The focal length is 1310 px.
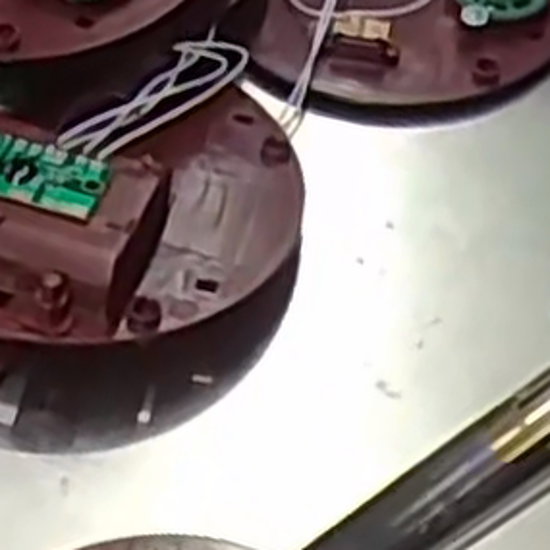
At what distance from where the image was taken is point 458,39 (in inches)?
15.24

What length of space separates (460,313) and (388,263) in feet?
0.077

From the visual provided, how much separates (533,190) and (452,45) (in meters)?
0.050

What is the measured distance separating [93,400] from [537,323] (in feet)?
0.399

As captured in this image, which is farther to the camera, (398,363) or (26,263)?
(398,363)

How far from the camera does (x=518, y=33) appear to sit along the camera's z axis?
390 millimetres

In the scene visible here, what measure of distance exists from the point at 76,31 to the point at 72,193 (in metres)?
0.059

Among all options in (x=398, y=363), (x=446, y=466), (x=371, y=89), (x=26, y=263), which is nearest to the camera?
(x=446, y=466)

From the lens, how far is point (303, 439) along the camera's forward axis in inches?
13.61

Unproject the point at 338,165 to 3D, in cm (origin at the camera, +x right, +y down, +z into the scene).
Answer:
(1.8, -3.2, 37.9)

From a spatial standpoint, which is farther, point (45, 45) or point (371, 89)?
point (371, 89)

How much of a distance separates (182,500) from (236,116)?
109 mm

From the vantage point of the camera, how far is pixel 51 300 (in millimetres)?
300

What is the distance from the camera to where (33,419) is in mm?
364

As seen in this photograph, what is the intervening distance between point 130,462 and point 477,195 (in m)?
0.122

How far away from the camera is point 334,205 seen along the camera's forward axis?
368mm

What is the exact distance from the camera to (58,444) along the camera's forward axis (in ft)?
1.187

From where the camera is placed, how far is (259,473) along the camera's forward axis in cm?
34.9

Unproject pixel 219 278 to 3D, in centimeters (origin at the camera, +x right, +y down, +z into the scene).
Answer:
(-1.4, 0.1, 32.3)

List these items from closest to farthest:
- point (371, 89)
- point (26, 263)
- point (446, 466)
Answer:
point (446, 466) → point (26, 263) → point (371, 89)

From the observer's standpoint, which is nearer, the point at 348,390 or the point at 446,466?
the point at 446,466

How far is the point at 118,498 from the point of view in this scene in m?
0.356

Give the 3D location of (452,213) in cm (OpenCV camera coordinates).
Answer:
(4.9, -1.7, 36.6)
